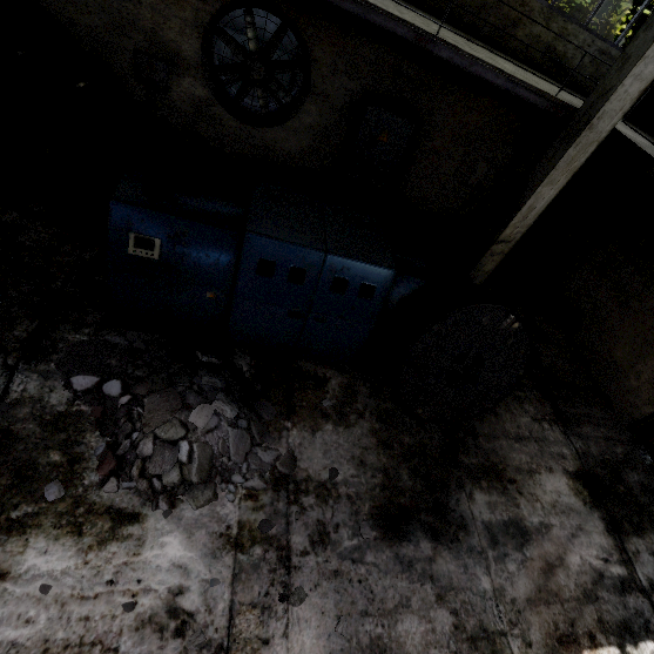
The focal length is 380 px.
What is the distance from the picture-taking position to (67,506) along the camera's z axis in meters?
3.86

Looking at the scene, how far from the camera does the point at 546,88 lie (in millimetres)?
6703

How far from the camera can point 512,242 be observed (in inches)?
314

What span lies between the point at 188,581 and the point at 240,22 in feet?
44.4

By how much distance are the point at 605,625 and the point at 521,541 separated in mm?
1417

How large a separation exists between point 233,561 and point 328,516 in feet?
3.96

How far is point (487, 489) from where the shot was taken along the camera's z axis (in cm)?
561

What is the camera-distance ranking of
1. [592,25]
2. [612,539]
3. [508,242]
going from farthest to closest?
[592,25] > [508,242] > [612,539]

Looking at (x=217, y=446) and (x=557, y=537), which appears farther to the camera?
(x=557, y=537)

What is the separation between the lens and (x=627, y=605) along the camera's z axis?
16.6ft

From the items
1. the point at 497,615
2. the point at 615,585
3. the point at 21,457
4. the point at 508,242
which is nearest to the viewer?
the point at 21,457

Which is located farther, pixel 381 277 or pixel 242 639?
pixel 381 277

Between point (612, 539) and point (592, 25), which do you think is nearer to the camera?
point (612, 539)

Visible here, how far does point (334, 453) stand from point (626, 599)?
4.83 meters

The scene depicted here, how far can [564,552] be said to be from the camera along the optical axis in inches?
208

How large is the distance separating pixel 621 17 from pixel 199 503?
22.4 meters

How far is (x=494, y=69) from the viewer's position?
6070 millimetres

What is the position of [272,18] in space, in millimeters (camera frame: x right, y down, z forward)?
(-1489, -8725, 11198)

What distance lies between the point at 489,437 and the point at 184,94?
30.3 ft

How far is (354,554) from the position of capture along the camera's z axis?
438 cm

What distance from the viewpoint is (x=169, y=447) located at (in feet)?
13.9

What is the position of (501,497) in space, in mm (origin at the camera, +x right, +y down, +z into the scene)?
(2732, 2660, 5589)

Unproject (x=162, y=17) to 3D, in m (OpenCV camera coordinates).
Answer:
(-3.04, -5.77, 7.48)
